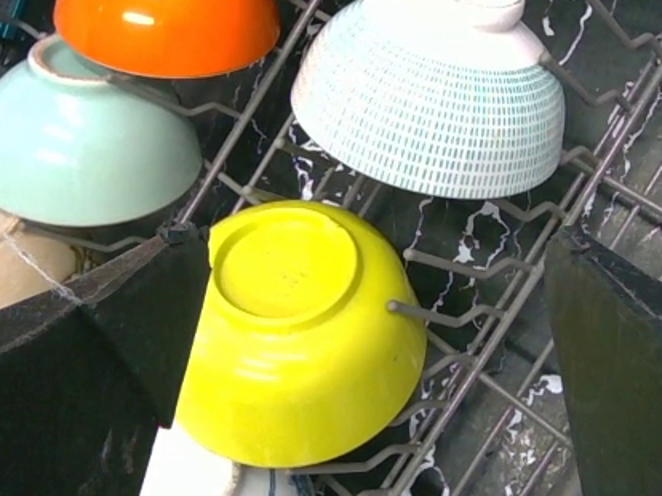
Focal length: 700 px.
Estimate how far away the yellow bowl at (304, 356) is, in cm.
26.3
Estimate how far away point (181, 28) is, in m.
0.336
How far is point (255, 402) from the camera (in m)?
0.244
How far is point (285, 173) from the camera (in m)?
0.426
